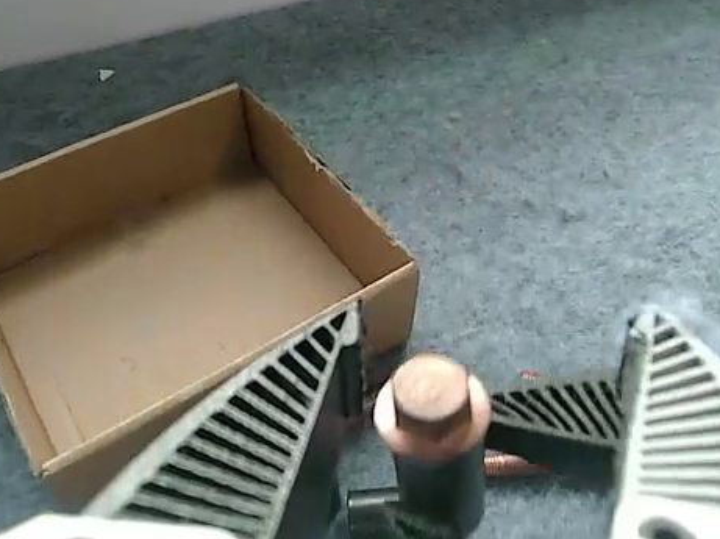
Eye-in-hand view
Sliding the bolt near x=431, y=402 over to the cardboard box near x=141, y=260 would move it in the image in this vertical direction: up.
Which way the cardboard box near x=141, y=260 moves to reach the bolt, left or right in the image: right.
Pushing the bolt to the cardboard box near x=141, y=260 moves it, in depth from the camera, farther
